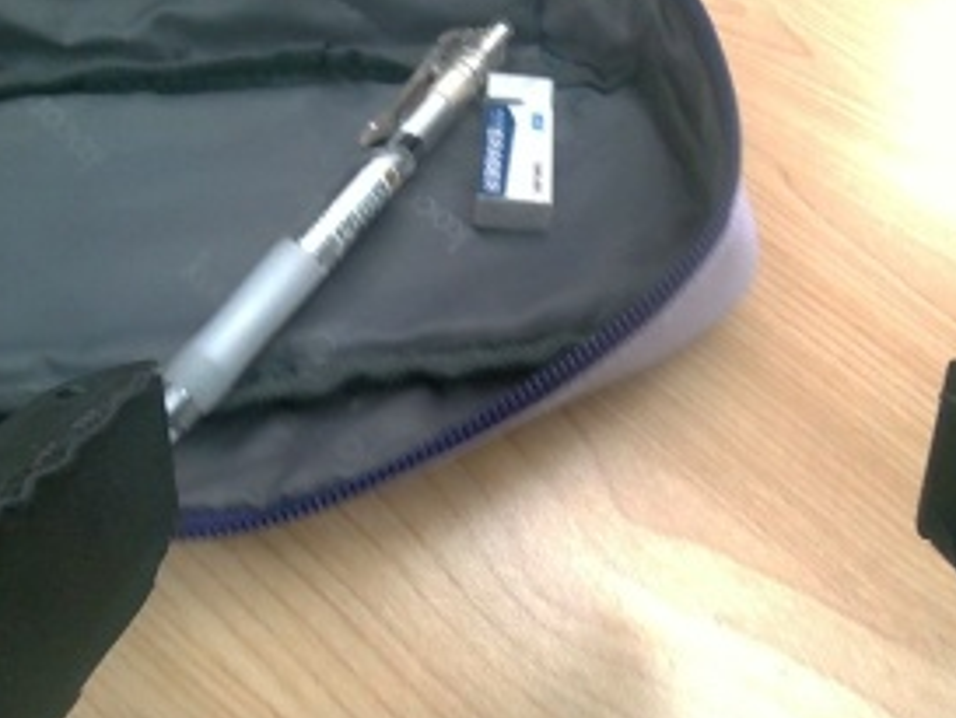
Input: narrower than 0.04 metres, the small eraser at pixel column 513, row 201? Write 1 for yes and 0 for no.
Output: 1
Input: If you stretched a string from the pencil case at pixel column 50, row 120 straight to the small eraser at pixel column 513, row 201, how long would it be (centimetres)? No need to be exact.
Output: 12
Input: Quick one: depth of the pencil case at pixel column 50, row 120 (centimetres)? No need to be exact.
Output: 19
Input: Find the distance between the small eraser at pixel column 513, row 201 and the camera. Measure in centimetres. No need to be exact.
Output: 18
